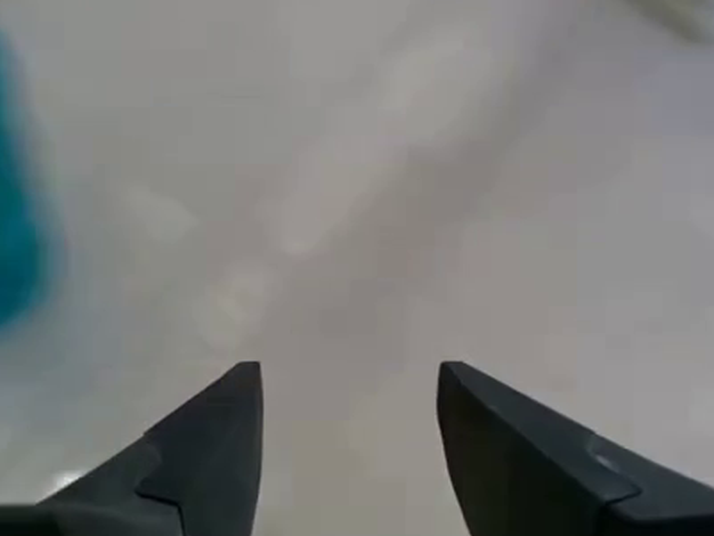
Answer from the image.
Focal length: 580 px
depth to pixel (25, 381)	18 centimetres
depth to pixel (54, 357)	19 centimetres
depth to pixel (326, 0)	36 centimetres
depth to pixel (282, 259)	25 centimetres
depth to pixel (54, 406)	18 centimetres
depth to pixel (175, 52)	29 centimetres
